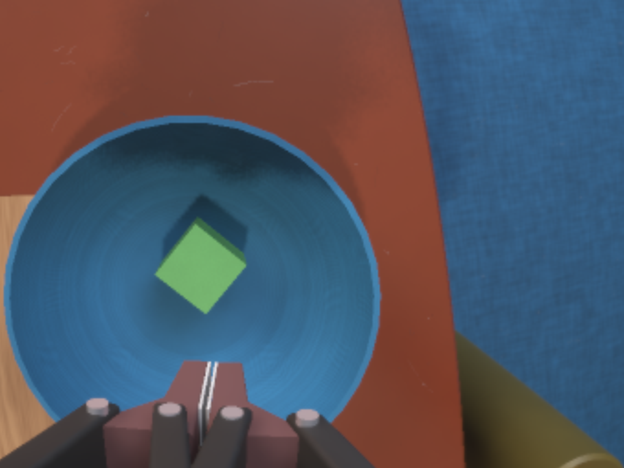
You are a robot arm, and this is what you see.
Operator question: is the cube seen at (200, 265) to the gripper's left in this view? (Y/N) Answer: Y
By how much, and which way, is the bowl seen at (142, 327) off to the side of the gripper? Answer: 48 mm left
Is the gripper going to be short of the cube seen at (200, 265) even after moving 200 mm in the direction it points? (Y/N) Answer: N
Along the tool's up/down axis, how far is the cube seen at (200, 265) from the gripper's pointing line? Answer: 3 mm up
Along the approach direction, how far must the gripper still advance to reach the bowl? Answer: about 136 mm
